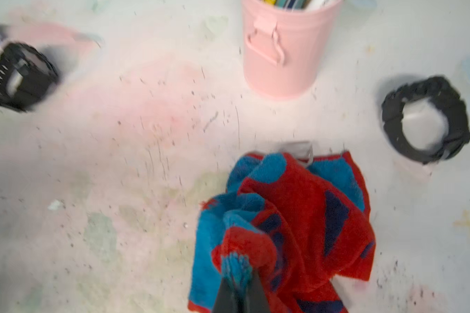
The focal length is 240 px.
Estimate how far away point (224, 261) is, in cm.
8.5
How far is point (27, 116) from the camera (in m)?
0.310
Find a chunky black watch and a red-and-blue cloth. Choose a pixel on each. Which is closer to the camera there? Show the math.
Chunky black watch: at (432, 89), depth ≈ 24.1 cm
Red-and-blue cloth: at (291, 204), depth ≈ 19.2 cm
Depths: 19.2 < 24.1
Closer: red-and-blue cloth
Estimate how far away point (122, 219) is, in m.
0.252
